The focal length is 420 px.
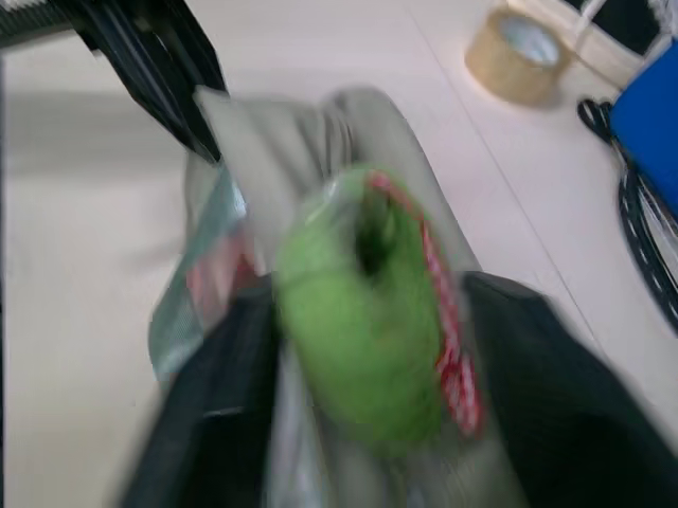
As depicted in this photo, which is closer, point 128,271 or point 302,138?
point 302,138

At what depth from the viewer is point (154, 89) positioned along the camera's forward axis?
0.481 feet

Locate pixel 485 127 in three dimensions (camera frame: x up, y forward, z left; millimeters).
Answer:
(123, 405, -148)

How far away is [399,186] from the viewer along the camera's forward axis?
9.1 cm

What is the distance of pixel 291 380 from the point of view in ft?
0.256

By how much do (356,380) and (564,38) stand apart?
572 mm

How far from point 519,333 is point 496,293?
0.011 metres

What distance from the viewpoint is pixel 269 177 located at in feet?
0.385

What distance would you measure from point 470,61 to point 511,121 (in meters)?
0.079

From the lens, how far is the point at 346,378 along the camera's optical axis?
0.243 feet

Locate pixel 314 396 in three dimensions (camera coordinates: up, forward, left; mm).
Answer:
(-26, 77, 4)

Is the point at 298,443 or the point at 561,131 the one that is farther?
the point at 561,131

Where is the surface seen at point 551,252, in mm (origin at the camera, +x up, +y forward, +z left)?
(1, 348, -183)

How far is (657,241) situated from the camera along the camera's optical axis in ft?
1.250

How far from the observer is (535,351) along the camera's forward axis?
2.68 inches

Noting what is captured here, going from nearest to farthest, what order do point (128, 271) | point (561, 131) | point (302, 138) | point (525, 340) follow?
point (525, 340) < point (302, 138) < point (128, 271) < point (561, 131)

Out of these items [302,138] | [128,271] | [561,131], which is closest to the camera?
[302,138]

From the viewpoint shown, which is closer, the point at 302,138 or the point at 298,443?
the point at 298,443

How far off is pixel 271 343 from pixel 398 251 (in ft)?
0.108

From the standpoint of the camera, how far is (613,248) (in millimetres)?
372

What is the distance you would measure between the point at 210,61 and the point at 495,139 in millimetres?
308

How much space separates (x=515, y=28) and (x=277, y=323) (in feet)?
1.653

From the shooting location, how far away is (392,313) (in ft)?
0.259
